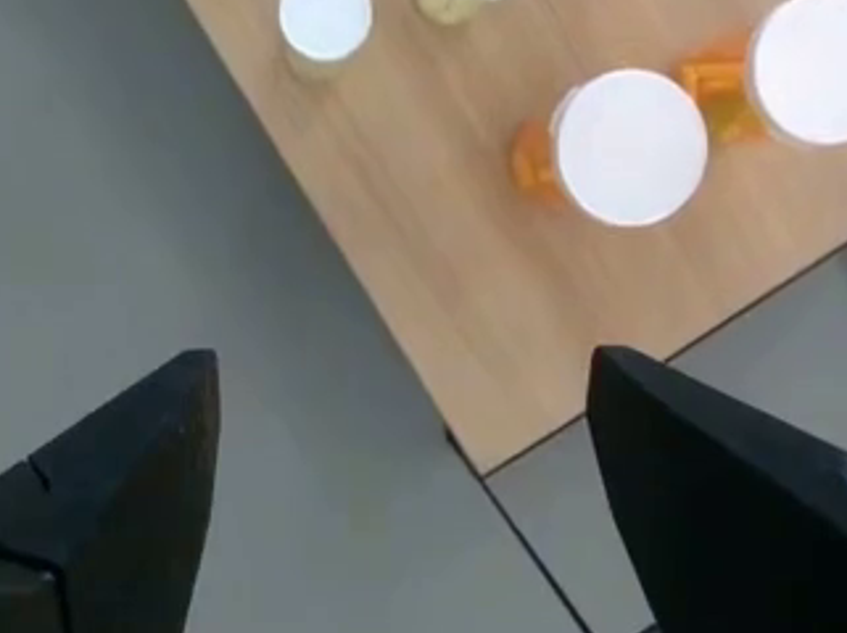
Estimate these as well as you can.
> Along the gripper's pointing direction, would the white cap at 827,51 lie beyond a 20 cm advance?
No.
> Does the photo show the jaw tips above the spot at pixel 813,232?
No.
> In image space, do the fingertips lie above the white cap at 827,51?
No.
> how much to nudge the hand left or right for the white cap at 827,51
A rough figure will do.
13 cm to the right, approximately.
